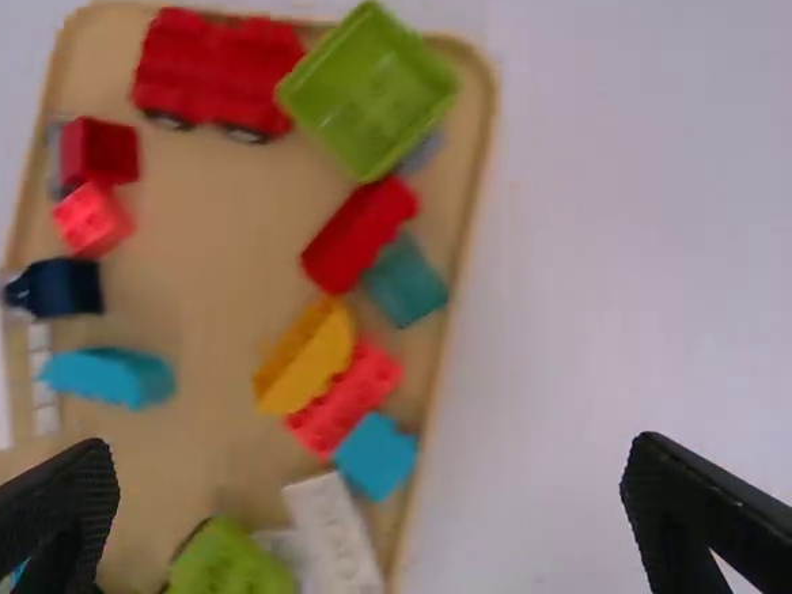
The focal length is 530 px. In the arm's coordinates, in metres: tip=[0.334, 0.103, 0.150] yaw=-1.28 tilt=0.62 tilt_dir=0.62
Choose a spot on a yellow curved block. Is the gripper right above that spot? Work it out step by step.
Yellow curved block: at (306, 356)
Going straight down, the gripper lands at: (451, 383)
Offset right in the picture: about -0.065 m
Offset up in the picture: about 0.014 m
Picture right, in the arm's axes = (cos(yaw), sin(yaw)) = (cos(-1.28), sin(-1.28)) = (0.287, -0.958)
Picture up, in the arm's axes = (-sin(yaw), cos(yaw)) = (0.958, 0.287)
Move = offset right * picture right + offset up * picture up = -0.065 * (0.287, -0.958) + 0.014 * (0.958, 0.287) = (-0.005, 0.066) m
Target = tip + move = (0.334, 0.103) + (-0.005, 0.066) = (0.329, 0.169) m
Length of the move = sqrt((-0.005)^2 + 0.066^2) = 0.066 m
Lined up (within 0.02 m)? 0.066 >= 0.02, so no
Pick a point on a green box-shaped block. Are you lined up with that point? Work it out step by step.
Green box-shaped block: at (371, 90)
Going straight down, the gripper lands at: (451, 383)
Offset right in the picture: about -0.030 m
Offset up in the picture: about 0.140 m
Picture right, in the arm's axes = (cos(yaw), sin(yaw)) = (cos(-1.28), sin(-1.28)) = (0.287, -0.958)
Picture up, in the arm's axes = (-sin(yaw), cos(yaw)) = (0.958, 0.287)
Move = offset right * picture right + offset up * picture up = -0.030 * (0.287, -0.958) + 0.140 * (0.958, 0.287) = (0.126, 0.069) m
Target = tip + move = (0.334, 0.103) + (0.126, 0.069) = (0.460, 0.172) m
Length of the move = sqrt(0.126^2 + 0.069^2) = 0.144 m
Lined up (within 0.02 m)? 0.144 >= 0.02, so no
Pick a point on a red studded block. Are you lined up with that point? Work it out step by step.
Red studded block: at (348, 400)
Going straight down, the gripper lands at: (451, 383)
Offset right in the picture: about -0.050 m
Offset up in the picture: about -0.008 m
Picture right, in the arm's axes = (cos(yaw), sin(yaw)) = (cos(-1.28), sin(-1.28)) = (0.287, -0.958)
Picture up, in the arm's axes = (-sin(yaw), cos(yaw)) = (0.958, 0.287)
Move = offset right * picture right + offset up * picture up = -0.050 * (0.287, -0.958) + (-0.008) * (0.958, 0.287) = (-0.022, 0.046) m
Target = tip + move = (0.334, 0.103) + (-0.022, 0.046) = (0.312, 0.149) m
Length of the move = sqrt((-0.022)^2 + 0.046^2) = 0.051 m
Lined up (within 0.02 m)? 0.051 >= 0.02, so no
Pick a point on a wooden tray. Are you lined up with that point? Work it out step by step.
Wooden tray: at (222, 239)
Going straight down, the gripper lands at: (451, 383)
Offset right in the picture: about -0.125 m
Offset up in the picture: about 0.078 m
Picture right, in the arm's axes = (cos(yaw), sin(yaw)) = (cos(-1.28), sin(-1.28)) = (0.287, -0.958)
Picture up, in the arm's axes = (-sin(yaw), cos(yaw)) = (0.958, 0.287)
Move = offset right * picture right + offset up * picture up = -0.125 * (0.287, -0.958) + 0.078 * (0.958, 0.287) = (0.039, 0.142) m
Target = tip + move = (0.334, 0.103) + (0.039, 0.142) = (0.373, 0.245) m
Length of the move = sqrt(0.039^2 + 0.142^2) = 0.147 m
Lined up (within 0.02 m)? 0.147 >= 0.02, so no
